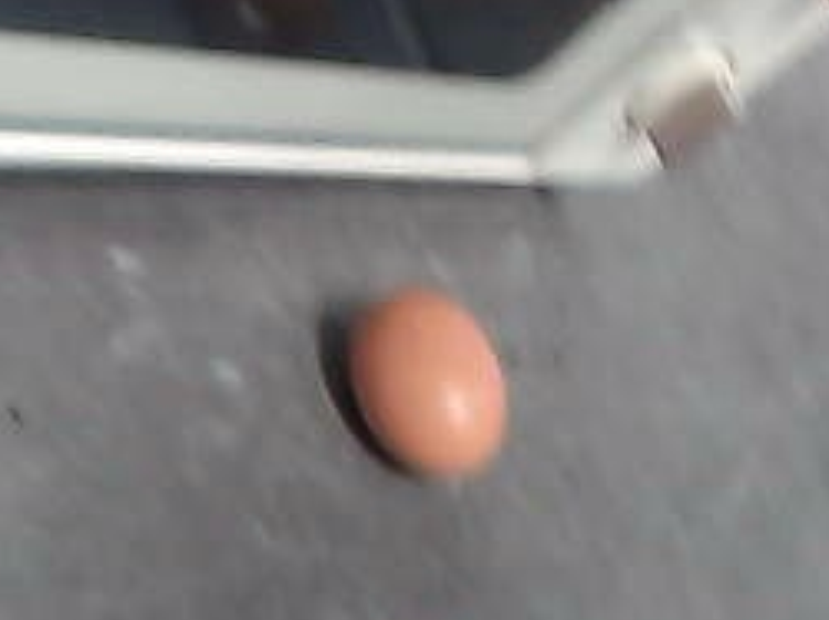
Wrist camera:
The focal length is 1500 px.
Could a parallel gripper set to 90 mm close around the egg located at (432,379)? Yes
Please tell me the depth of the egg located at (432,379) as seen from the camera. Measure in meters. 0.442 m
